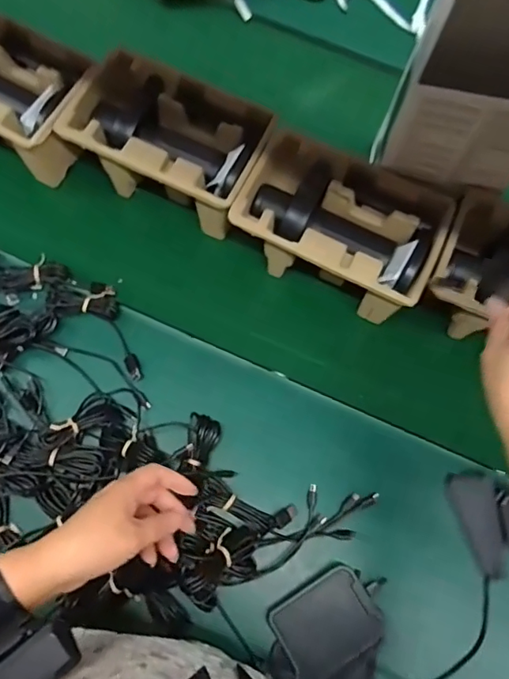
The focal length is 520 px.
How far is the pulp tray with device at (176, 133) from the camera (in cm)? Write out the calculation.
Opposite edges: (70, 102), (246, 179)
Physical span ≈ 23.8 cm
Apparent span = √((246 − 70)² + (179 − 102)²) = 192 px
Distance = focal length × physical span ÷ apparent span = 520 × 23.8 ÷ 192 = 64.5 cm
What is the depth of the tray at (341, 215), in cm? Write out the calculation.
Opposite edges: (242, 185), (432, 271)
Physical span ≈ 24.7 cm
Apparent span = √((432 − 242)² + (271 − 185)²) = 209 px
Distance = focal length × physical span ÷ apparent span = 520 × 24.7 ÷ 209 = 61.5 cm
